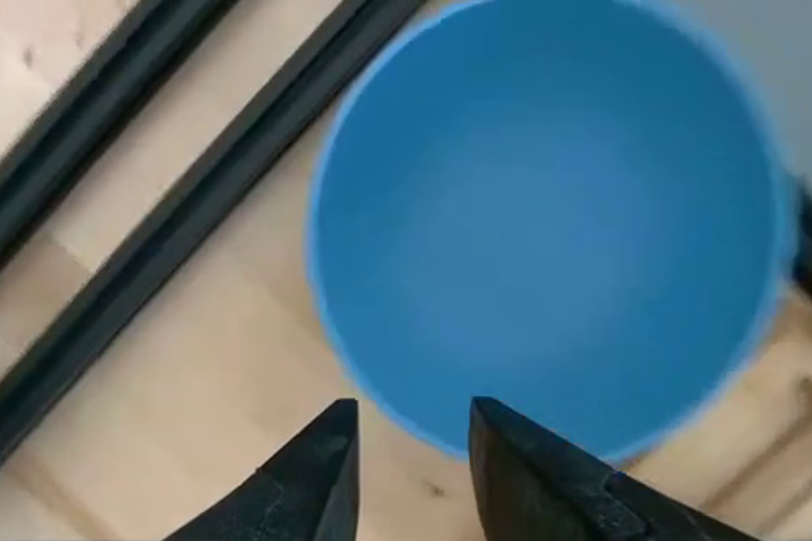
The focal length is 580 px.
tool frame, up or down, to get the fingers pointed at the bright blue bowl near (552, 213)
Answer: It's up.
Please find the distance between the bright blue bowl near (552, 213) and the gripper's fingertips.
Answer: 148 mm in a straight line.
